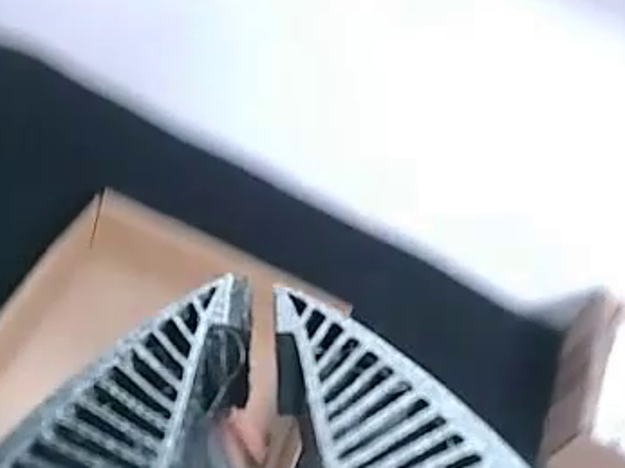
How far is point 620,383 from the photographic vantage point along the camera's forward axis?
0.514m

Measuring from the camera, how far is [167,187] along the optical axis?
1.832 ft

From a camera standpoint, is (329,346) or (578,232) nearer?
(329,346)

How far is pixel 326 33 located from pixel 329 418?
1.330 ft

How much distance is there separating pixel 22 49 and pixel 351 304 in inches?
11.93

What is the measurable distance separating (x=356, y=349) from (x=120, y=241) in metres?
0.404

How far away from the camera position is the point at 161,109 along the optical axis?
0.565 meters

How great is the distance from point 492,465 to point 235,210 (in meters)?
0.478

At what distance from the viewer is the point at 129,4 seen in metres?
0.515

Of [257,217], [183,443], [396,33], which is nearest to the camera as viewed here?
[183,443]

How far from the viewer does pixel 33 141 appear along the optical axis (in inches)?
21.60

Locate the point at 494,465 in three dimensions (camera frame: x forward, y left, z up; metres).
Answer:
(0.092, -0.020, -0.025)

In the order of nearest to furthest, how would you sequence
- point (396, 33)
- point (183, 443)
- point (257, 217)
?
point (183, 443)
point (396, 33)
point (257, 217)

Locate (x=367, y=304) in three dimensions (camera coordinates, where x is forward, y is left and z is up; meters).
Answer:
(0.544, -0.036, -0.046)

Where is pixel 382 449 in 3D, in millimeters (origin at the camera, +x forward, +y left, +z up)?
(96, -8, -24)

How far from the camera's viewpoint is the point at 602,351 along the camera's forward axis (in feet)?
1.693

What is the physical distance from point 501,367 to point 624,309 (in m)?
0.086

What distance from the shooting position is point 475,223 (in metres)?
0.533

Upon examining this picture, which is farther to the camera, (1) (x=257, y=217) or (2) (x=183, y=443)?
(1) (x=257, y=217)

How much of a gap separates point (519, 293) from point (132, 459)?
490 mm

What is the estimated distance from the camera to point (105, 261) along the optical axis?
19.46 inches

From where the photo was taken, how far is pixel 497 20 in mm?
442

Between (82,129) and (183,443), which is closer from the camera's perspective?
(183,443)
